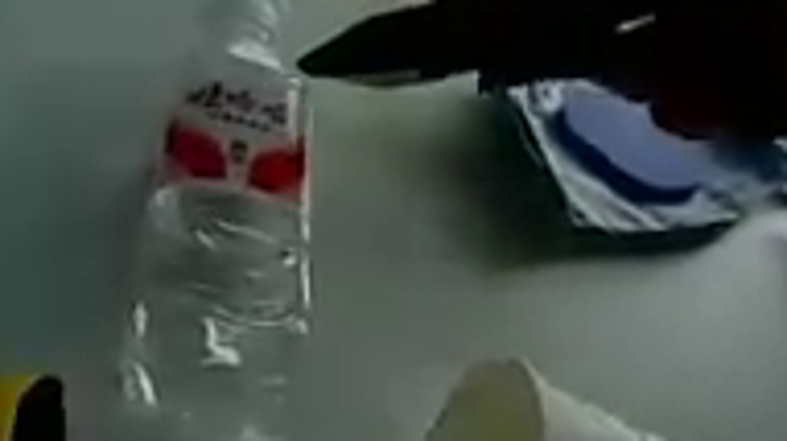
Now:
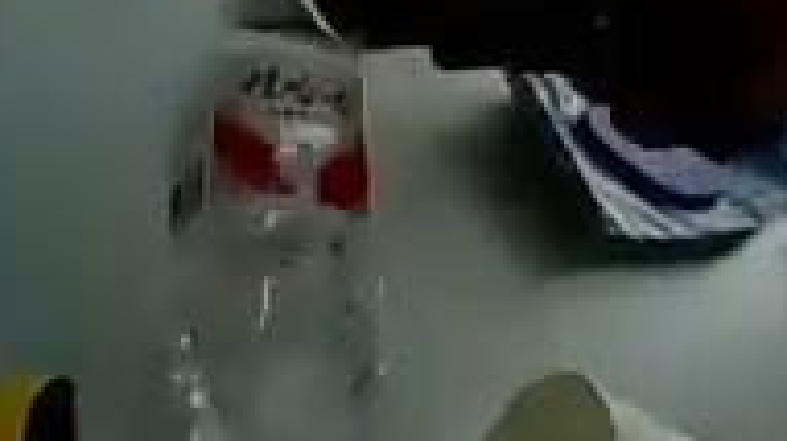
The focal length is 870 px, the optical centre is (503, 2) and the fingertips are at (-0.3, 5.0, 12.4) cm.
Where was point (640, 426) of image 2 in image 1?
[573, 414]
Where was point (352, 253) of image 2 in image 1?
[299, 247]
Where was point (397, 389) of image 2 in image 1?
[350, 372]
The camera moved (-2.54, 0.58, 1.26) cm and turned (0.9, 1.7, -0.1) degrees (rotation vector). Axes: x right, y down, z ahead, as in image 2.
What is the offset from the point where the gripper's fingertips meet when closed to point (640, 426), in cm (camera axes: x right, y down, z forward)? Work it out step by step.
Same point in image 1: (573, 414)
Lens distortion: too large to triangulate
Estimated depth ≈ 21.8 cm
Right of the camera ≈ 3.8 cm
Down from the camera ≈ 11.7 cm
Offset = (right, down, depth) − fingertips = (3.8, 11.7, 21.8) − (-0.3, 5.0, 12.4) = (4.1, 6.7, 9.4) cm
If I closed now, would that point be between the fingertips? no
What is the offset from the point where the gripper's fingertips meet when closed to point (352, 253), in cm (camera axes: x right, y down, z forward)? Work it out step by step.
Same point in image 1: (299, 247)
Lens distortion: small
Corrected for the turn = (299, 247) rotated by (-0.9, -1.7, 0.1) degrees = (270, 263)
Disparity in x = 270 − 352 = -82 px
Pixels from centre = 270 − 503 = -233 px
Depth = (focal length × move right − pixels from centre × move ahead) / disparity = (870 × (-2.54) − (-233) × 1.26) / (-82) = (-2209.8 − (-293.58)) / (-82) = -1916.22 / (-82) = 23.4 cm
Right of the camera ≈ -4.2 cm
Down from the camera ≈ 7.0 cm
Offset = (right, down, depth) − fingertips = (-4.2, 7.0, 23.4) − (-0.3, 5.0, 12.4) = (-3.9, 2.0, 11.0) cm
If I closed now, would that point be between the fingertips? no
